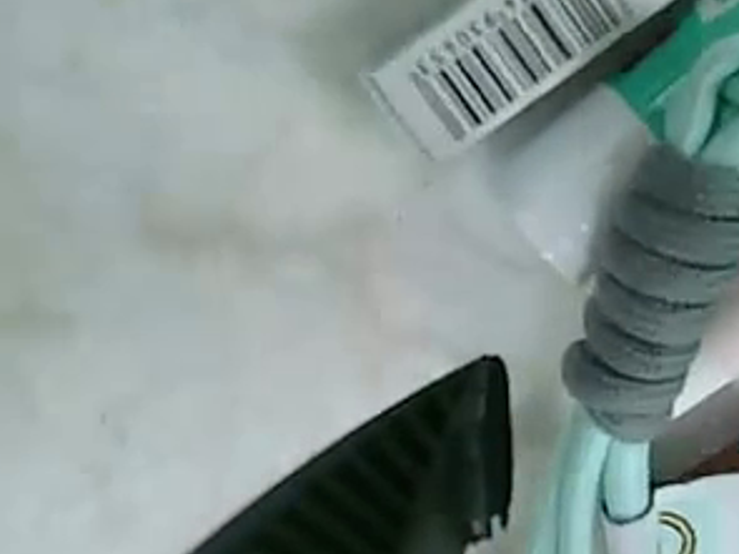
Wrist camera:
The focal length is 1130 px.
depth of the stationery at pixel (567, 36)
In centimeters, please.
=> Depth: 15.9 cm.
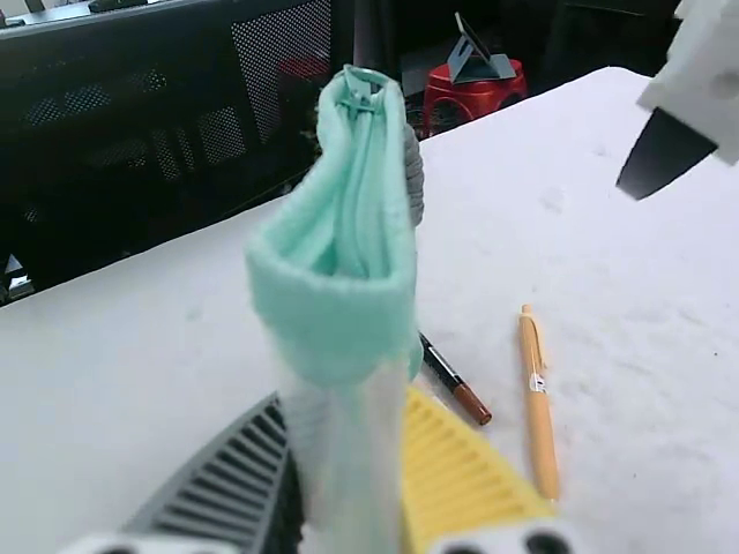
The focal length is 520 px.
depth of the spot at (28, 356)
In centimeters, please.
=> Depth: 38.8 cm.
